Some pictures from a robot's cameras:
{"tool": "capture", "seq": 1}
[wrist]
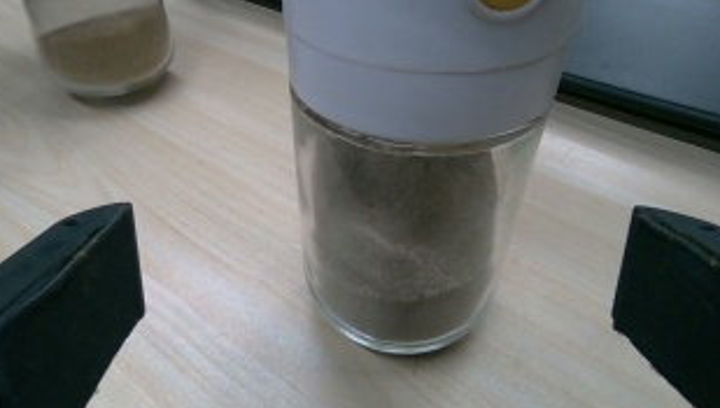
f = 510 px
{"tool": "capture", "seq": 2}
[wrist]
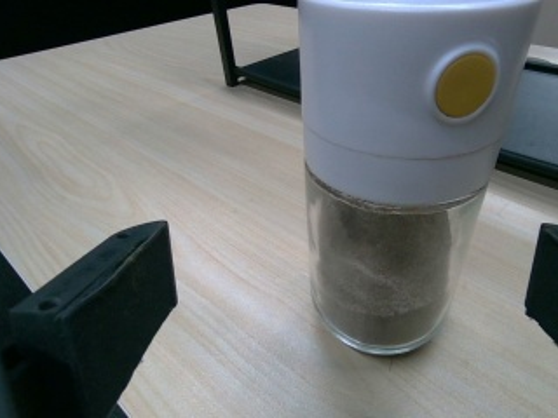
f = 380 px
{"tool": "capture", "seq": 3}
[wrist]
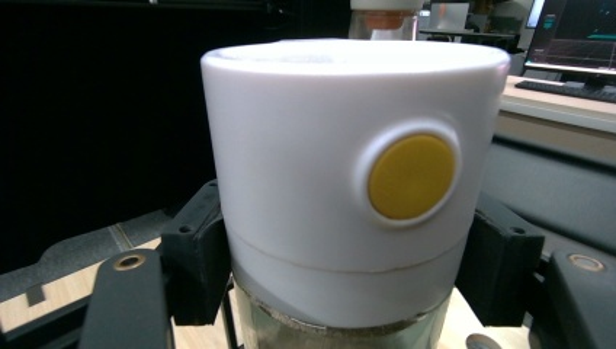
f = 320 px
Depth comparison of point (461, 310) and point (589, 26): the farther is point (589, 26).
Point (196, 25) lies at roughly 126.4 cm from the camera.
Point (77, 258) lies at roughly 133.6 cm from the camera.
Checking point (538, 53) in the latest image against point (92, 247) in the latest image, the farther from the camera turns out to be point (538, 53) in the latest image.
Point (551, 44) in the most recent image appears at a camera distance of 251.0 cm.
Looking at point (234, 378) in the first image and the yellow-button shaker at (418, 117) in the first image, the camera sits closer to the yellow-button shaker at (418, 117) in the first image.
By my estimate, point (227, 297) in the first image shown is 16.4 cm from the camera.
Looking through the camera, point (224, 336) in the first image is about 15.3 cm away.
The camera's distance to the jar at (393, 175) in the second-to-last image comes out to 9.1 cm.
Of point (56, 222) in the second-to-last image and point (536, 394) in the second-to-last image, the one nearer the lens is point (536, 394) in the second-to-last image.
